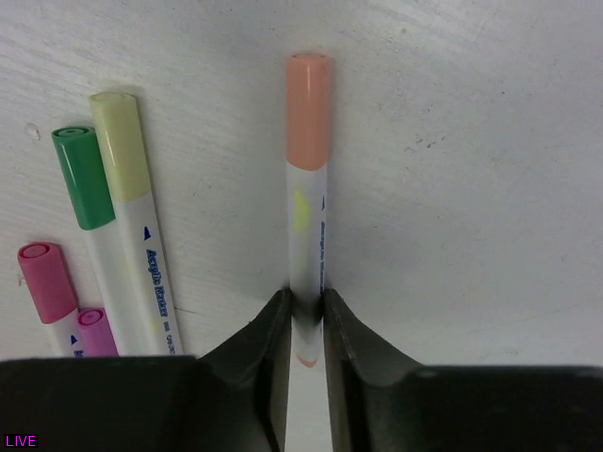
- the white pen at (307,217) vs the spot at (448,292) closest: white pen at (307,217)
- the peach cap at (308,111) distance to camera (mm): 103
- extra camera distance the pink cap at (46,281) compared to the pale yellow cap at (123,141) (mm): 25
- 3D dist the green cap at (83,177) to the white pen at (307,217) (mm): 70
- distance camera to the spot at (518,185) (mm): 127
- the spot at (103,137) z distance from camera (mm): 106
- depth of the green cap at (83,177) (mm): 113
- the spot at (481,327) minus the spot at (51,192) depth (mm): 43
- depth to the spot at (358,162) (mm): 121
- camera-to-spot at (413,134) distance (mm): 116
